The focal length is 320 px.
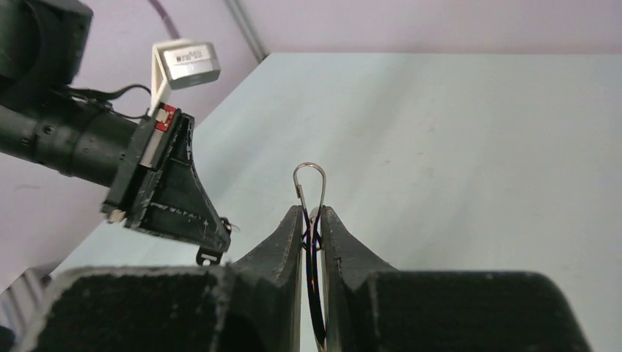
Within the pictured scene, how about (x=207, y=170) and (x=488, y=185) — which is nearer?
(x=488, y=185)

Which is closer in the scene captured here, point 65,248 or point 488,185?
point 488,185

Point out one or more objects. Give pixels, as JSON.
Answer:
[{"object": "keyring", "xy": [309, 183]}]

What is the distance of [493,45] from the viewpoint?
534 millimetres

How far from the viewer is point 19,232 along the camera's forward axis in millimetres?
591

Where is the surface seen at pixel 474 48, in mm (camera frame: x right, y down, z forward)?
(285, -229, 555)

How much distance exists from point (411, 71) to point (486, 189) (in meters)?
0.293

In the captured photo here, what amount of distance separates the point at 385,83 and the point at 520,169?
0.290 metres

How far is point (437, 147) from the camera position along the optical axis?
0.449 metres

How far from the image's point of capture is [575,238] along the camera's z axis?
1.026 feet

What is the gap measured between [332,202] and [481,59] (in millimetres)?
359

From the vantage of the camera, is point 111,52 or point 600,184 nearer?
point 600,184

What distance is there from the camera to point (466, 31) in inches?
21.27

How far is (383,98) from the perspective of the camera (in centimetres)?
56.3

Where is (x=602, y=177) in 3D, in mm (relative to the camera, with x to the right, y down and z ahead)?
(316, 1, 341)

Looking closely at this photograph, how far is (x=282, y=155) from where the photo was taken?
563 mm

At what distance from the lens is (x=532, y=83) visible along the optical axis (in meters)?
0.460
